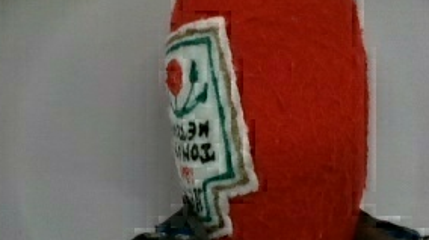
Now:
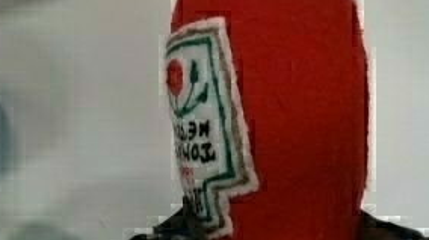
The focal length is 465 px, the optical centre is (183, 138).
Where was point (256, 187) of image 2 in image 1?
moved
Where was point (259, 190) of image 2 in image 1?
moved
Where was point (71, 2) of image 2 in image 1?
out of view
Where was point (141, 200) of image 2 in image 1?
out of view
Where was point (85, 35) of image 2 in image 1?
out of view
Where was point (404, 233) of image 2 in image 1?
on the gripper
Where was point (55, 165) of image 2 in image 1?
out of view
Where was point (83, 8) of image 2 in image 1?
out of view
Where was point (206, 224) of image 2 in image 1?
on the gripper
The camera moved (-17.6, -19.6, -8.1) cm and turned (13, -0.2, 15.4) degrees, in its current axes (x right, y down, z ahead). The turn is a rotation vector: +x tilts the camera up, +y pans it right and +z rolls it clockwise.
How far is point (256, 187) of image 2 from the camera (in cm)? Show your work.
In image 1: it moved, so can't triangulate
Estimated depth ~ 13.7 cm
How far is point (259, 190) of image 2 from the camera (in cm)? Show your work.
In image 1: it moved, so can't triangulate
Estimated depth ~ 13.7 cm
